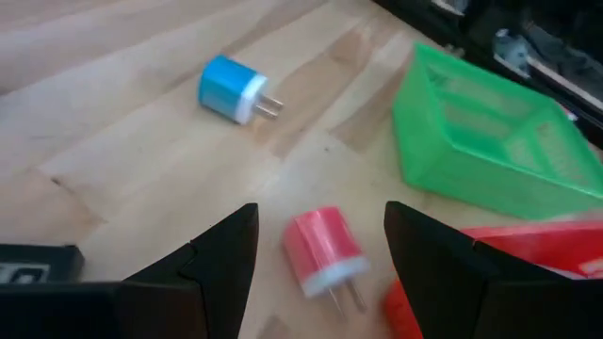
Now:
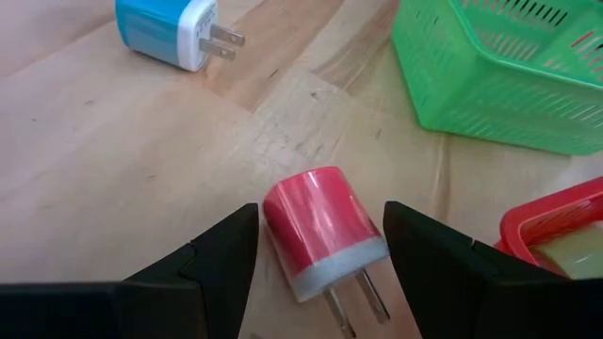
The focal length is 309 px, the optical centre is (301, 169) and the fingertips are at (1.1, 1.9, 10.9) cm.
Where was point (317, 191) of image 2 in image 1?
[321, 223]
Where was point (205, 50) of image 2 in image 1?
[254, 111]
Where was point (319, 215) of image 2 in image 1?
[323, 238]
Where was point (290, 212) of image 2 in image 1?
[304, 235]
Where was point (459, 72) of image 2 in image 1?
[434, 150]
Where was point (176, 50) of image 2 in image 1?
[235, 110]
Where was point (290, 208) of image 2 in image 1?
[304, 232]
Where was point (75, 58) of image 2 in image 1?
[165, 107]
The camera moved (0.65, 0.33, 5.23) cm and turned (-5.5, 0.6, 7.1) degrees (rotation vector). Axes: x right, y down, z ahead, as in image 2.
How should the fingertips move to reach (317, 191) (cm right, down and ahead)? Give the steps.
Same point in image 1: (321, 223)
Lens distortion: small
Corrected for the turn = (321, 223) rotated by (5.5, -0.6, -7.1) degrees = (322, 190)
Disparity in x = 322 - 317 = 5 px, too small to triangulate
Depth: about 9.8 cm
Right of the camera = (x - centre x) * depth / focal length = (317 - 301) * 9.8 / 309 = 0.5 cm
Down from the camera = (y - centre y) * depth / focal length = (191 - 169) * 9.8 / 309 = 0.7 cm
From the fingertips = (right, down, depth) - fingertips = (0.5, 0.7, 9.8) - (1.1, 1.9, 10.9) = (-0.6, -1.2, -1.1) cm
Is that point where the fingertips would close? maybe
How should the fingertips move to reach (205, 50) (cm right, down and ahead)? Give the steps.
Same point in image 1: (254, 111)
Lens distortion: small
Corrected for the turn = (254, 111) rotated by (5.5, -0.6, -7.1) degrees = (241, 86)
Disparity in x = 241 - 205 = 36 px
Pixels from centre = 241 - 301 = -60 px
Depth = (focal length * move right - pixels from centre * move ahead) / disparity = (309 * 0.65 - (-60) * 5.23) / 36 = (200.85 - (-313.8)) / 36 = 514.65 / 36 = 14.3 cm
Right of the camera = (x - centre x) * depth / focal length = (205 - 301) * 14.3 / 309 = -4.4 cm
Down from the camera = (y - centre y) * depth / focal length = (50 - 169) * 14.3 / 309 = -5.5 cm
From the fingertips = (right, down, depth) - fingertips = (-4.4, -5.5, 14.3) - (1.1, 1.9, 10.9) = (-5.5, -7.4, 3.4) cm
Is that point where the fingertips would close? no
